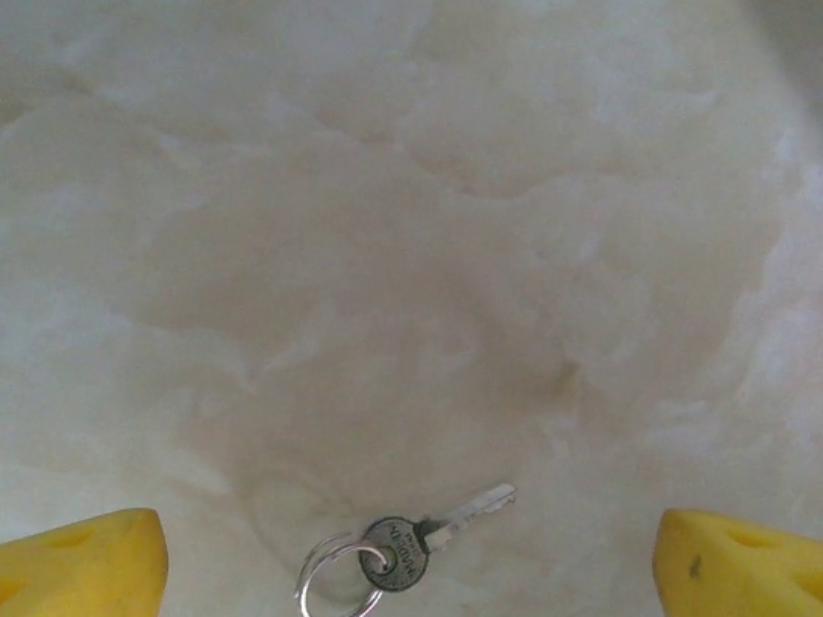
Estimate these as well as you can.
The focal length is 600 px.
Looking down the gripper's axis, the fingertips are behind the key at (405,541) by 0.033 m.
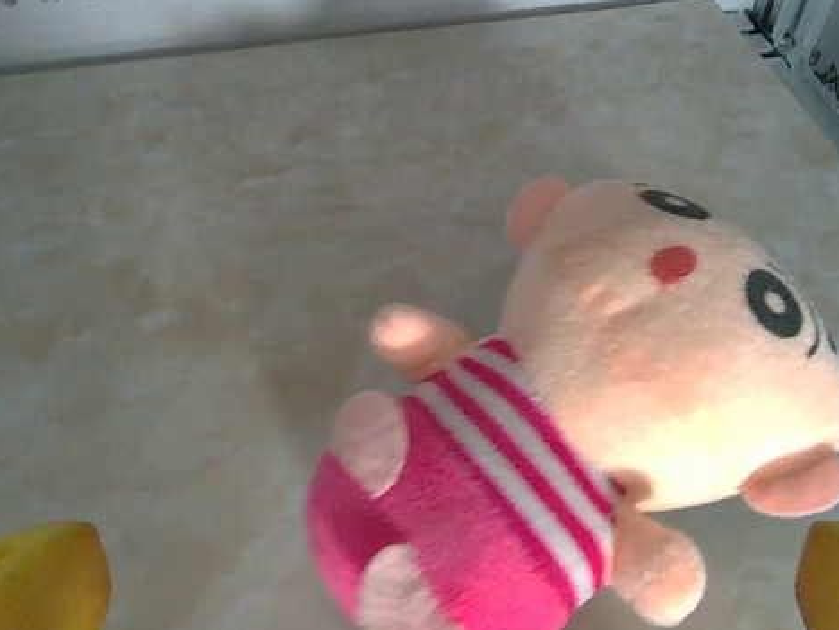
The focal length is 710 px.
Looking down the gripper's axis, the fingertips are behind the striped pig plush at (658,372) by 0.100 m.
